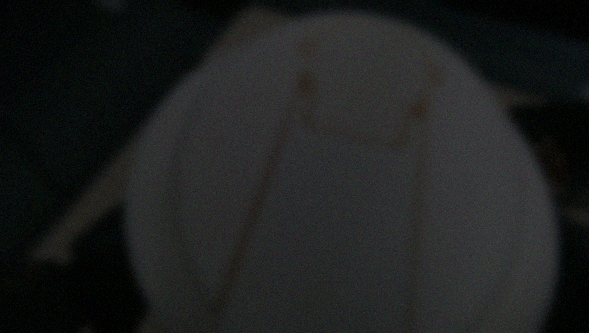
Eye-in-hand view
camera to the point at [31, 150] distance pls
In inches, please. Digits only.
46.1

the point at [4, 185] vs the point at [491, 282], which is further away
point at [4, 185]

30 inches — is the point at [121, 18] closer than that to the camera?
Nope.

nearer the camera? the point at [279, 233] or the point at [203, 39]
point at [279, 233]

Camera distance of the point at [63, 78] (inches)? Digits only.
52.5

